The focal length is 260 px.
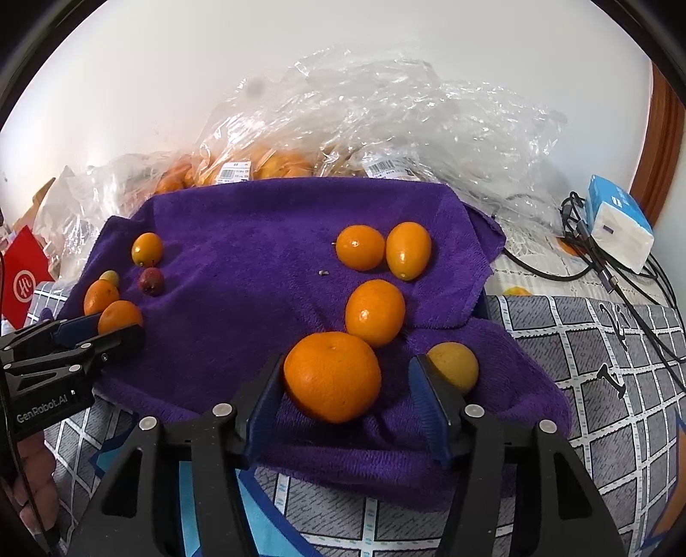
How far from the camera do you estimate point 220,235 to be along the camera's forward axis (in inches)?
8.71

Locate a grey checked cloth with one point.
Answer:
(600,343)

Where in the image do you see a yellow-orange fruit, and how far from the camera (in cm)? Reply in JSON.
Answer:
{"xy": [455, 365], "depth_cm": 9.7}

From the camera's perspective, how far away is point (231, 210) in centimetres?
22.9

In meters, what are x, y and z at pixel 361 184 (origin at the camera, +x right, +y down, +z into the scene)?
(0.011, -0.089, 0.207)

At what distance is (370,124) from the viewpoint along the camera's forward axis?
245mm

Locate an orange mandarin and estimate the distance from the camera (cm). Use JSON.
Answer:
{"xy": [332, 377], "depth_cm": 9.6}

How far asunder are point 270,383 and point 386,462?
5.0 cm

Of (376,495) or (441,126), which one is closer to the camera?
(376,495)

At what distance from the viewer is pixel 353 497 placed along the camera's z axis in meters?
0.094

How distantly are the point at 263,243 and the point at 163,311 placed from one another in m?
0.098

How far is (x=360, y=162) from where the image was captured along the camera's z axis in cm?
22.6

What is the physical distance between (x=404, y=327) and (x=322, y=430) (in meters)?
0.071

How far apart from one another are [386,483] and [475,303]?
0.315 ft

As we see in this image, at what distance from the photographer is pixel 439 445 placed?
68 mm

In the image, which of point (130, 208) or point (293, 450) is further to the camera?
point (130, 208)

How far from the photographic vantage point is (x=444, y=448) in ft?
0.209

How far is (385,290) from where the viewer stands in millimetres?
134

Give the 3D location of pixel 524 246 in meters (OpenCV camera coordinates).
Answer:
(0.160, -0.042, 0.199)

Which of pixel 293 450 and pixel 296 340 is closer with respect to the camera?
pixel 293 450
